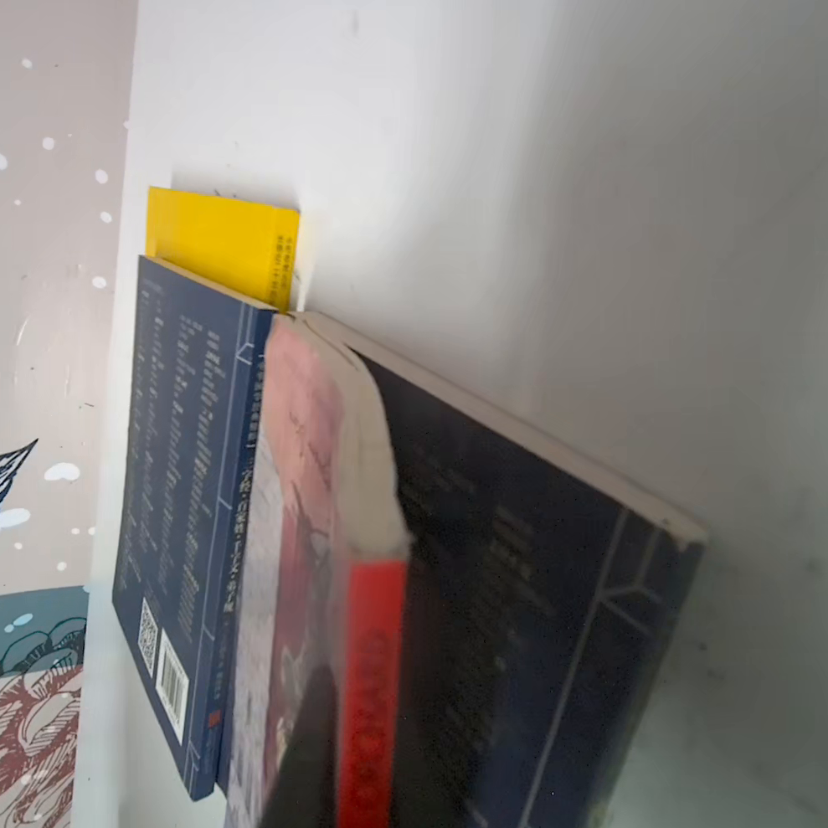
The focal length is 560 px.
Do the gripper's fingertips sit more than 7.9cm away from the navy book located at (200, 327), measured in a straight line?
(A) No
(B) Yes
Answer: (B) Yes
quick one: gripper goes right, does it move away from the yellow book located at (228, 240)?
(A) Yes
(B) No
Answer: (A) Yes
With a forward move of 33cm, do the fingertips end up beyond where they'd be level with the yellow book located at (228, 240)?
(A) Yes
(B) No
Answer: (A) Yes
